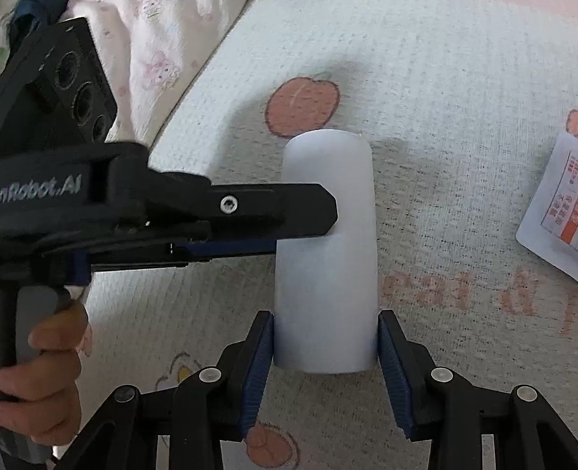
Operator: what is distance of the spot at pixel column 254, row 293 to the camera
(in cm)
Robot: ~16.9 cm.
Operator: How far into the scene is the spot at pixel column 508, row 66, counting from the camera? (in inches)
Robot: ~4.8 in.
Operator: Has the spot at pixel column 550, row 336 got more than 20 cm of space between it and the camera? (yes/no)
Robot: No.
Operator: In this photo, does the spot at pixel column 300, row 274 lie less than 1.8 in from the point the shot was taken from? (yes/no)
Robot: No.
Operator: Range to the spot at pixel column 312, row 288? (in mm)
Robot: ~110 mm.
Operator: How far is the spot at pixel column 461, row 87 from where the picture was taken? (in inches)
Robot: ~5.3 in.
